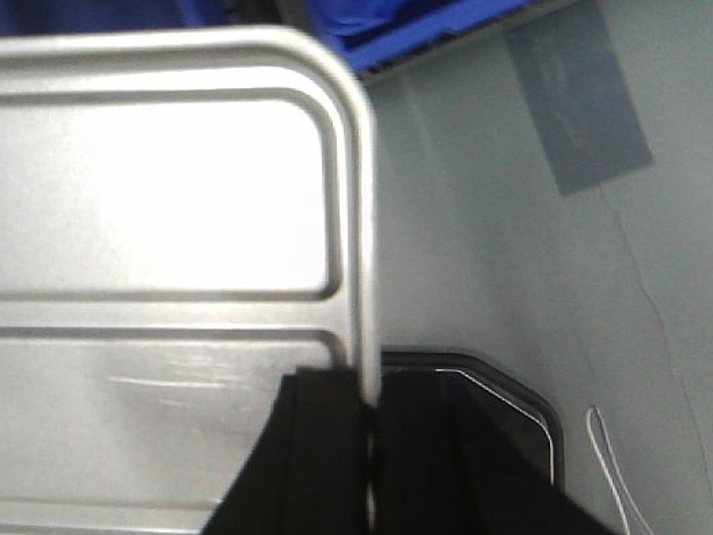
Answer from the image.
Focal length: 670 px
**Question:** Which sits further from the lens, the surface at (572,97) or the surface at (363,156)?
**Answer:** the surface at (572,97)

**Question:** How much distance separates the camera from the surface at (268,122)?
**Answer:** 0.126 metres

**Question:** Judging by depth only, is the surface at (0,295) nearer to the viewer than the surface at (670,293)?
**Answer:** yep

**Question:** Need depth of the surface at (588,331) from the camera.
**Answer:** 0.921 metres

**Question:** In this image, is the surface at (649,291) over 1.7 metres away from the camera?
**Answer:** nope

